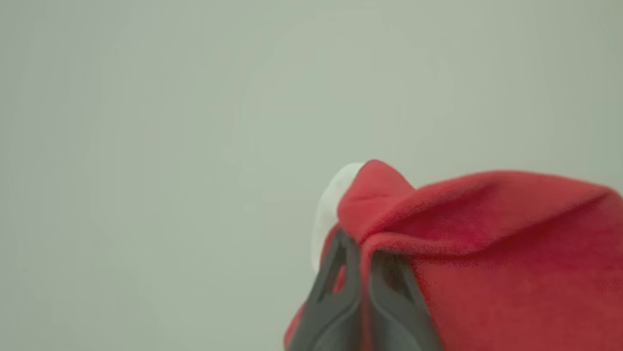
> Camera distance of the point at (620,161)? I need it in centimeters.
~65.0 centimeters
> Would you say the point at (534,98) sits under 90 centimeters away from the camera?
yes
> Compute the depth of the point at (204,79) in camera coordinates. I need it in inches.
~17.9 inches
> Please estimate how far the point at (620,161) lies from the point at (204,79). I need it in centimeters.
~67.2 centimeters
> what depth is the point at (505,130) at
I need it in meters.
~0.579 meters
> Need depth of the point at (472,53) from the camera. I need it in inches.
~22.9 inches
